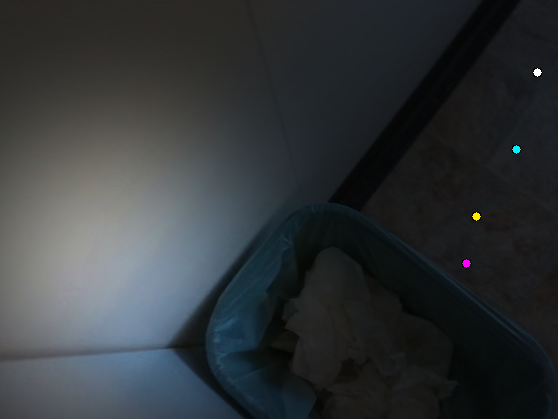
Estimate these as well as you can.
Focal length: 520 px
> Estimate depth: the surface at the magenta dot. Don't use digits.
ninety-nine centimetres
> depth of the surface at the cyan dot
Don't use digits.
one hundred two centimetres
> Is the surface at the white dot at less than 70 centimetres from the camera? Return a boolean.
false
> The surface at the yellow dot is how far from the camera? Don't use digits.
one hundred centimetres
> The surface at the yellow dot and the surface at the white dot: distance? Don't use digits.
thirty-two centimetres
